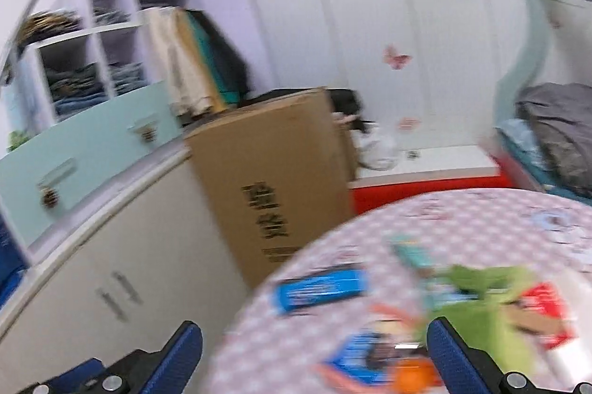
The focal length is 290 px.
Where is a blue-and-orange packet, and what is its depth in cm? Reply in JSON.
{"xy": [370, 365], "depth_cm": 20.5}
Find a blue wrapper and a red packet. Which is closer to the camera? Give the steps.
Blue wrapper: pixel (323, 290), depth ~ 28.7 cm
Red packet: pixel (545, 309), depth ~ 19.3 cm
Comparison: 19.3 < 28.7
Closer to the camera: red packet
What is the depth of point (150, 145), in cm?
86.3
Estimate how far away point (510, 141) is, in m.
1.116
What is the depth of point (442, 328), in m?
0.099
